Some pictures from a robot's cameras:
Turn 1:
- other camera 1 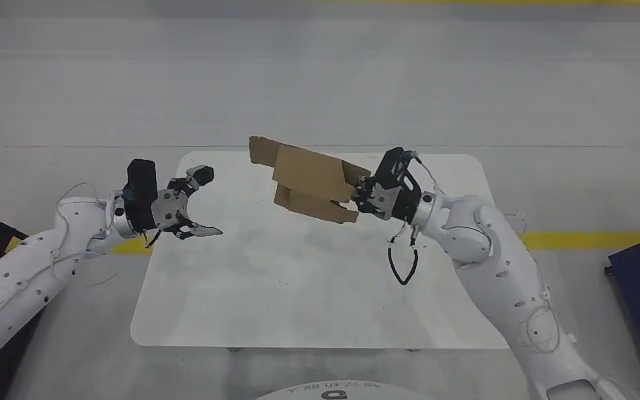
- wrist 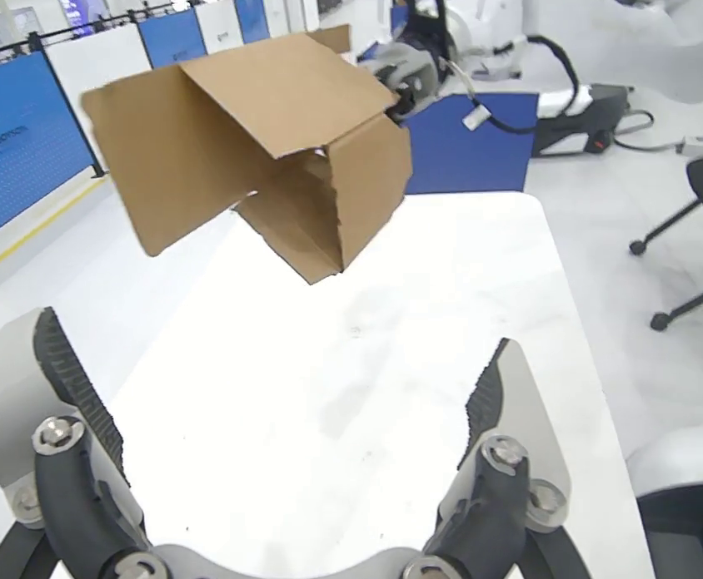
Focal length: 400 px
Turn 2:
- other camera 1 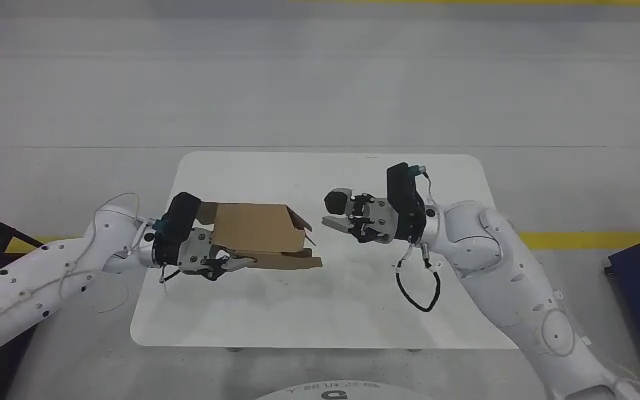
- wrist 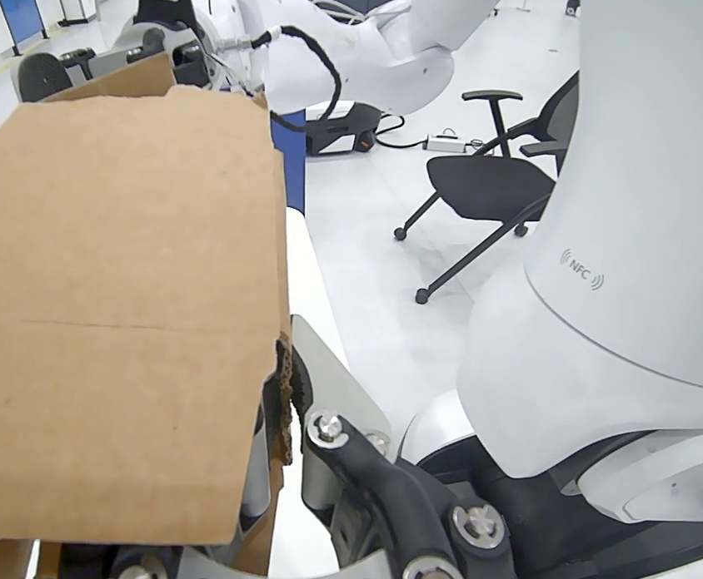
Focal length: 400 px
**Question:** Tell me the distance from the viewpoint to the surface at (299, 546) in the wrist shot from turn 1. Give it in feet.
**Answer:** 1.1 feet

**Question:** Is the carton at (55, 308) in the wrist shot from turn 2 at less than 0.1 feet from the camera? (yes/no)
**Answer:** no

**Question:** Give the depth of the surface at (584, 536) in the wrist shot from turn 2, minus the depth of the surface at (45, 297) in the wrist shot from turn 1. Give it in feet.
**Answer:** -4.0 feet

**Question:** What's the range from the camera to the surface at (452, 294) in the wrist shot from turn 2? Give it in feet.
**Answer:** 5.6 feet

